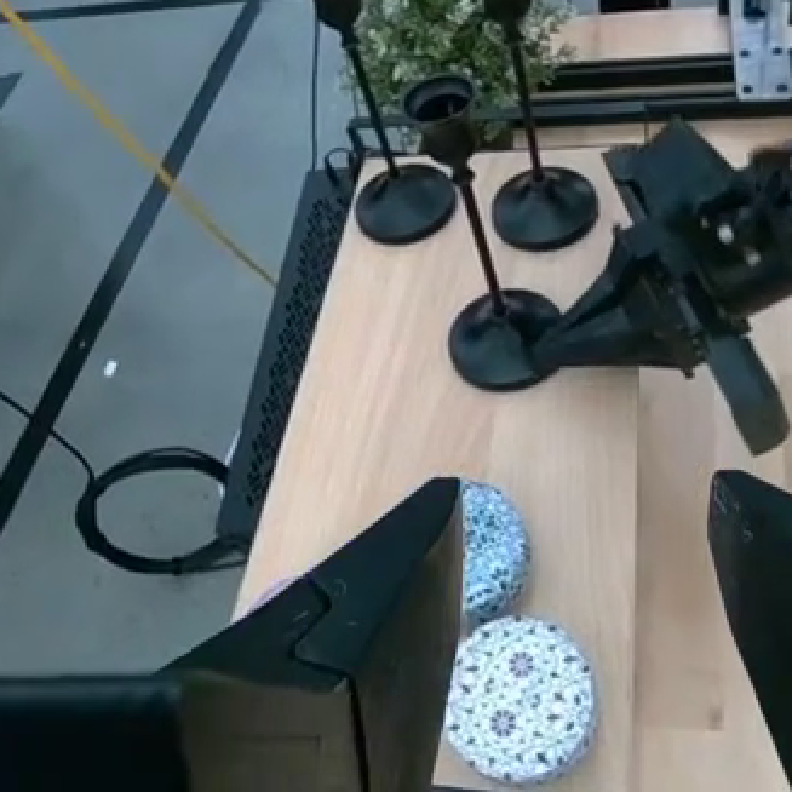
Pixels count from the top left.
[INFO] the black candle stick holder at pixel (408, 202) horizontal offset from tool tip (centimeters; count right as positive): -8
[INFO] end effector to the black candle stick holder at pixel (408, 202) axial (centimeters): 42
